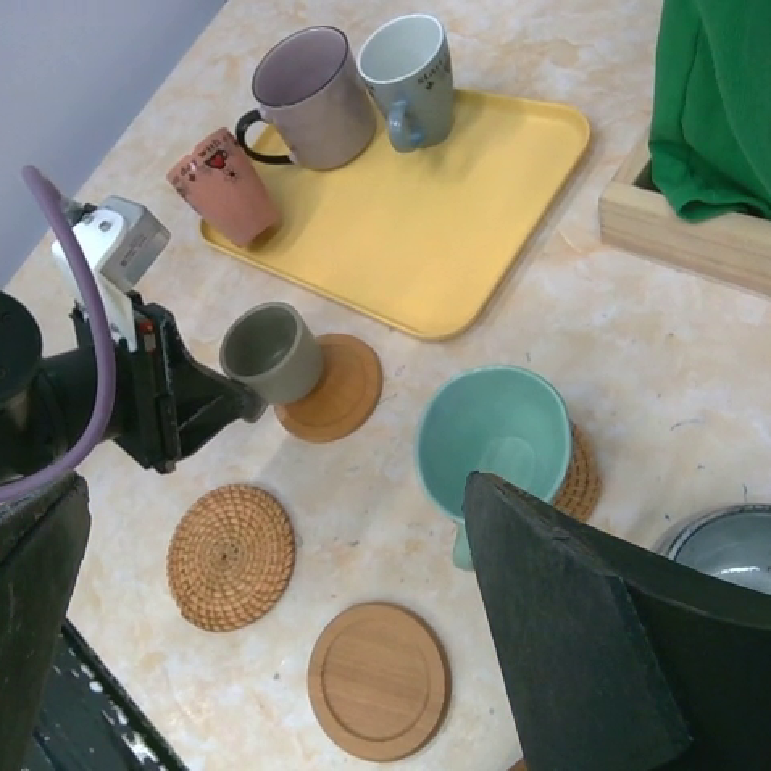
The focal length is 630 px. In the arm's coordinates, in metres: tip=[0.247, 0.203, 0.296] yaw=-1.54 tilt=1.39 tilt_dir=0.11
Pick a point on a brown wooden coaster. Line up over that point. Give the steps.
Brown wooden coaster: pixel (379, 670)
Going straight down, the gripper lands at: (482, 633)
Offset right in the picture ≈ -0.065 m
Offset up in the picture ≈ -0.018 m
Picture right, in the arm's axes = (cos(yaw), sin(yaw)) = (cos(-1.54), sin(-1.54)) = (0.031, -1.000)
Picture up, in the arm's axes = (-sin(yaw), cos(yaw)) = (1.000, 0.031)
Move = offset right × picture right + offset up × picture up = -0.065 × (0.031, -1.000) + (-0.018) × (1.000, 0.031) = (-0.020, 0.064) m
Goal = tip + move = (0.247, 0.203) + (-0.020, 0.064) = (0.227, 0.267) m
Length of the move = √((-0.020)² + 0.064²) = 0.067 m
Lined up before the move (within 0.02 m)? 0.067 ≥ 0.02, so no
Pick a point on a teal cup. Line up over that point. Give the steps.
Teal cup: pixel (497, 420)
Going straight down, the gripper lands at: (482, 633)
Offset right in the picture ≈ 0.032 m
Offset up in the picture ≈ 0.119 m
Picture right, in the arm's axes = (cos(yaw), sin(yaw)) = (cos(-1.54), sin(-1.54)) = (0.031, -1.000)
Picture up, in the arm's axes = (-sin(yaw), cos(yaw)) = (1.000, 0.031)
Move = offset right × picture right + offset up × picture up = 0.032 × (0.031, -1.000) + 0.119 × (1.000, 0.031) = (0.120, -0.028) m
Goal = tip + move = (0.247, 0.203) + (0.120, -0.028) = (0.367, 0.175) m
Length of the move = √(0.120² + (-0.028)²) = 0.123 m
Lined up before the move (within 0.02 m)? 0.123 ≥ 0.02, so no
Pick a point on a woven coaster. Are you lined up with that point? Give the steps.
Woven coaster: pixel (233, 547)
Going straight down, the gripper lands at: (482, 633)
Offset right in the picture ≈ -0.171 m
Offset up in the picture ≈ 0.070 m
Picture right, in the arm's axes = (cos(yaw), sin(yaw)) = (cos(-1.54), sin(-1.54)) = (0.031, -1.000)
Picture up, in the arm's axes = (-sin(yaw), cos(yaw)) = (1.000, 0.031)
Move = offset right × picture right + offset up × picture up = -0.171 × (0.031, -1.000) + 0.070 × (1.000, 0.031) = (0.065, 0.173) m
Goal = tip + move = (0.247, 0.203) + (0.065, 0.173) = (0.312, 0.376) m
Length of the move = √(0.065² + 0.173²) = 0.185 m
Lined up (within 0.02 m)? 0.185 ≥ 0.02, so no
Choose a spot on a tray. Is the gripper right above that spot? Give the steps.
Tray: pixel (408, 237)
Going straight down, the gripper lands at: (482, 633)
Offset right in the picture ≈ -0.014 m
Offset up in the picture ≈ 0.305 m
Picture right, in the arm's axes = (cos(yaw), sin(yaw)) = (cos(-1.54), sin(-1.54)) = (0.031, -1.000)
Picture up, in the arm's axes = (-sin(yaw), cos(yaw)) = (1.000, 0.031)
Move = offset right × picture right + offset up × picture up = -0.014 × (0.031, -1.000) + 0.305 × (1.000, 0.031) = (0.305, 0.023) m
Goal = tip + move = (0.247, 0.203) + (0.305, 0.023) = (0.552, 0.226) m
Length of the move = √(0.305² + 0.023²) = 0.306 m
Lined up (within 0.02 m)? 0.306 ≥ 0.02, so no
